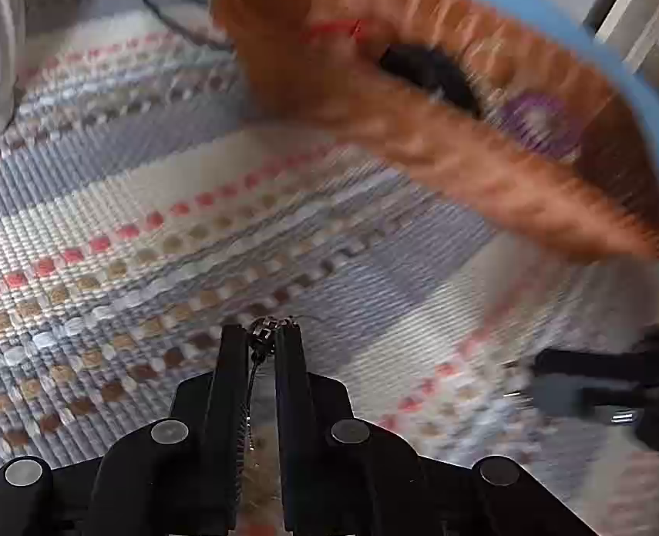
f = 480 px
The image puts the spot at column 384, row 260 at a depth of twenty-two centimetres.
The spot at column 440, row 200 lies at roughly twenty-six centimetres from the camera.
Looking through the camera, the spot at column 324, row 190 is about twenty-four centimetres away.
The spot at column 411, row 381 is at a depth of nineteen centimetres.
distance from the spot at column 440, row 200 to the spot at column 411, row 381 is roughly eleven centimetres
